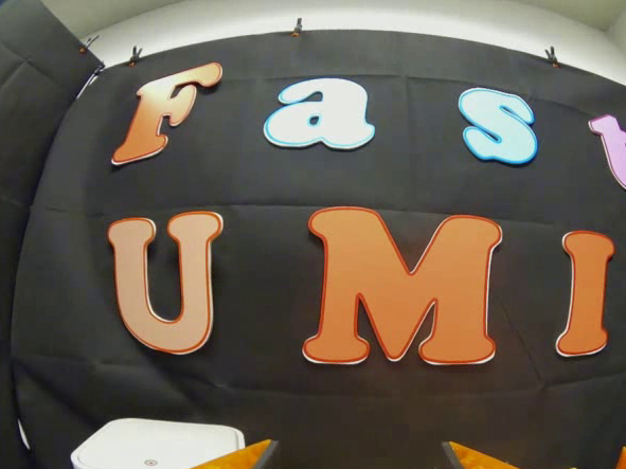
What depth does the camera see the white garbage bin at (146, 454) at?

321mm

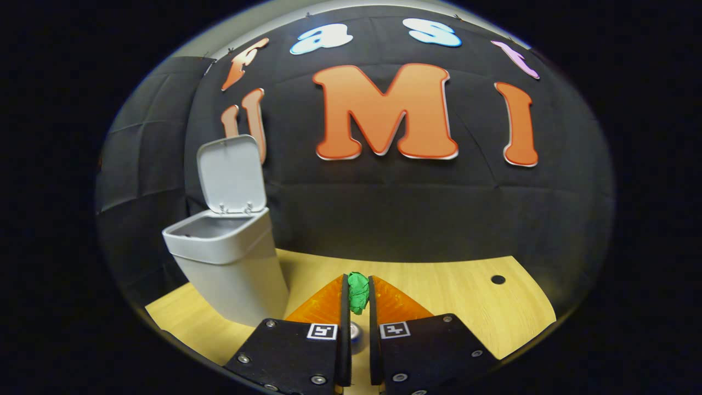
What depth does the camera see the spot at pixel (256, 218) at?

282mm

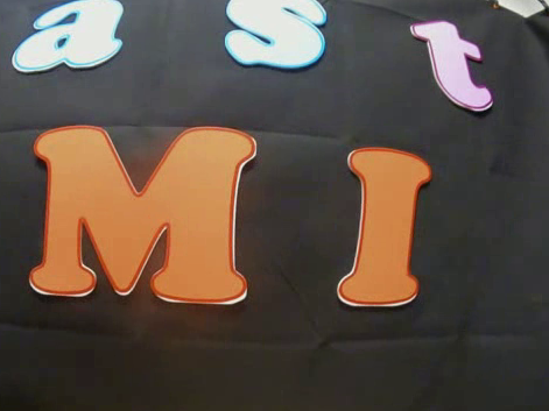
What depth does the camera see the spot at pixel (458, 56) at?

743mm

